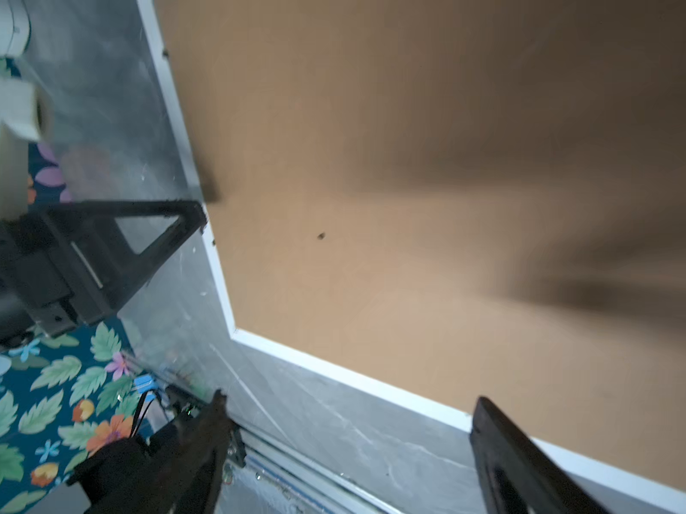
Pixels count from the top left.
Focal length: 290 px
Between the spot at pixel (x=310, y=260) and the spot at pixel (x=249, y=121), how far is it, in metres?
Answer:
0.092 metres or so.
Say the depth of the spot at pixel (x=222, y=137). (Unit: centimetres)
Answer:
Estimated at 20.1 centimetres.
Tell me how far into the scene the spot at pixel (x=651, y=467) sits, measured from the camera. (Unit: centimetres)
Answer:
About 12.4 centimetres.
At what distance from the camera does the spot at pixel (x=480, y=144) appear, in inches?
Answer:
Approximately 4.6 inches.
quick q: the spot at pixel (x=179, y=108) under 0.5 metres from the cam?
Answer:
yes
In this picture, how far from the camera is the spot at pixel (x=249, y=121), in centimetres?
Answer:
Roughly 18.1 centimetres.
